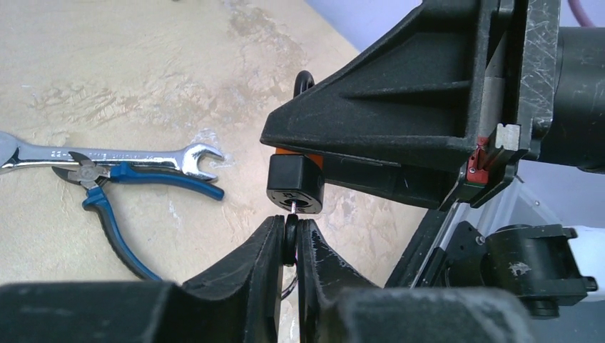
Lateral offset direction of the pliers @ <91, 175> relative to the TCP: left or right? Left
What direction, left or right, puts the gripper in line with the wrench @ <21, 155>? Left
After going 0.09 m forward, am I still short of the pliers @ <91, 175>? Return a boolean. True
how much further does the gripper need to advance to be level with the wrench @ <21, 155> 11.9 cm
